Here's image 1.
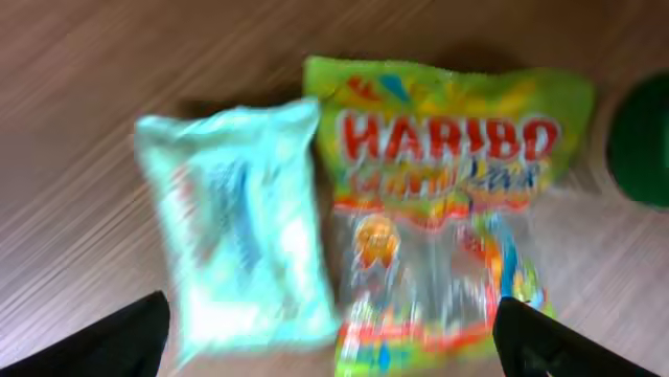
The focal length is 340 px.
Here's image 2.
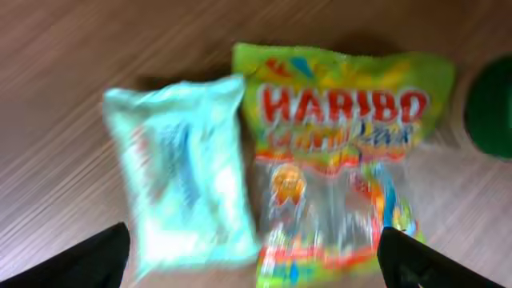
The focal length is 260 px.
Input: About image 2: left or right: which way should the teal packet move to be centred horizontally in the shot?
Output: right
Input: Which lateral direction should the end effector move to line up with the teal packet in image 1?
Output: left
